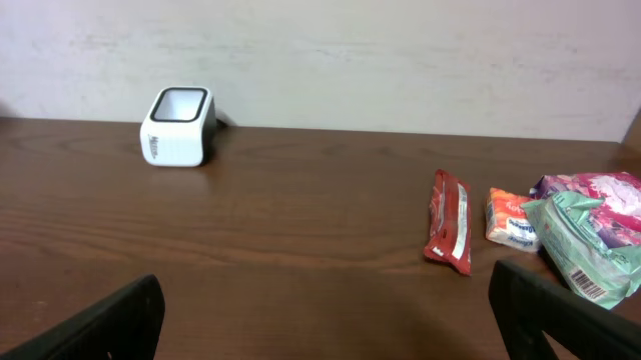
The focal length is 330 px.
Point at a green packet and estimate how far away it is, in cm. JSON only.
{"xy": [599, 269], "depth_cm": 27.1}
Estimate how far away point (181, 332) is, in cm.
26.0
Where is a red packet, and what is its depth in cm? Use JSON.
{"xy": [446, 249], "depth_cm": 32.0}
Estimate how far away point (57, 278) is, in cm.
30.2
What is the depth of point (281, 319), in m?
0.273
